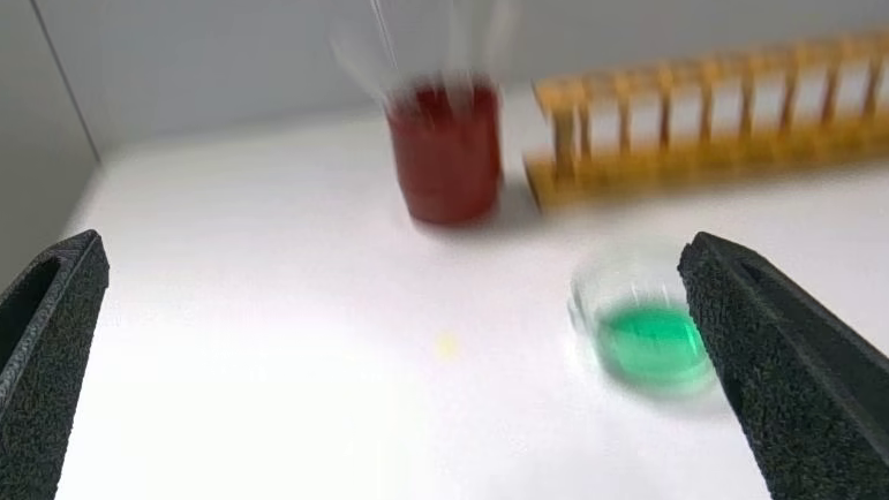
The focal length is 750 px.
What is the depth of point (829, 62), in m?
0.474
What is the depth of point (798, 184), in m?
0.514
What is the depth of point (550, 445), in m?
0.387
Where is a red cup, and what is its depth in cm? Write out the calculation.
Location: (442, 190)
Endpoints: (441, 81), (446, 225)
Apparent size = √((446 − 441)² + (225 − 81)²) = 144 px
Real size ≈ 10.8 cm
Depth = focal length × real size ÷ apparent size = 750 × 10.8 ÷ 144 = 56.3 cm
